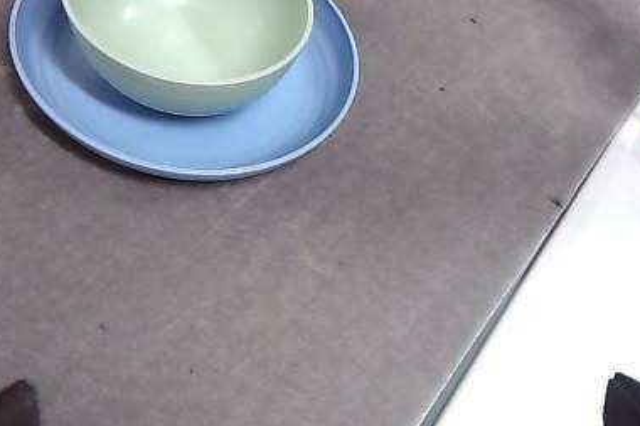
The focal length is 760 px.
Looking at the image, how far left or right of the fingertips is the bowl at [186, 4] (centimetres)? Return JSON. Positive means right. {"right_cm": -8.7}
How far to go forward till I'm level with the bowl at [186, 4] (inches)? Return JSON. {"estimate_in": 15.3}
